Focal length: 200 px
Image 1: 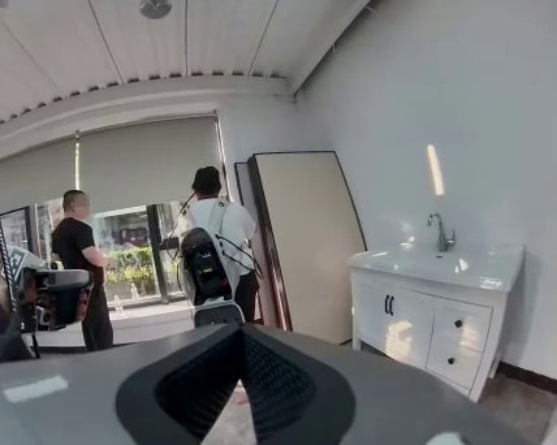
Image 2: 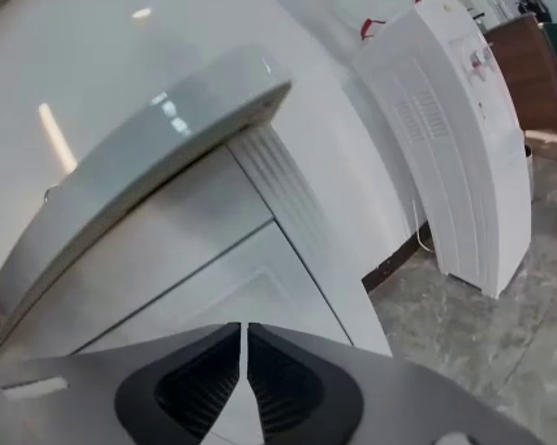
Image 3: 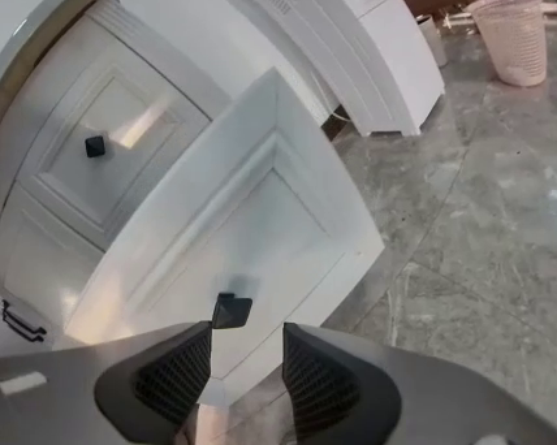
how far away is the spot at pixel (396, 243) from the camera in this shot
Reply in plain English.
It's about 0.45 m away.
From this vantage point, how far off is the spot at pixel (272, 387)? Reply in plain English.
The camera is 0.38 m from the spot at pixel (272, 387).
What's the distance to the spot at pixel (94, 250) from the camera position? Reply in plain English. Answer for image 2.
I'd estimate 0.16 m.
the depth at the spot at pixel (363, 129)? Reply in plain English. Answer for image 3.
Roughly 0.78 m from the viewpoint.
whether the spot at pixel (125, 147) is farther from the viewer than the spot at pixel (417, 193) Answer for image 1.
yes
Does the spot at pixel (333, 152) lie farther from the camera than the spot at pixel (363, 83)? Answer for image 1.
yes
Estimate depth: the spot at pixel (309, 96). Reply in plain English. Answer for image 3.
0.85 m.
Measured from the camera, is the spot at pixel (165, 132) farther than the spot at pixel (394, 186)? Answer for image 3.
no
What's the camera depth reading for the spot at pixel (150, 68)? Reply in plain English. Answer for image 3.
I'd say 0.22 m.
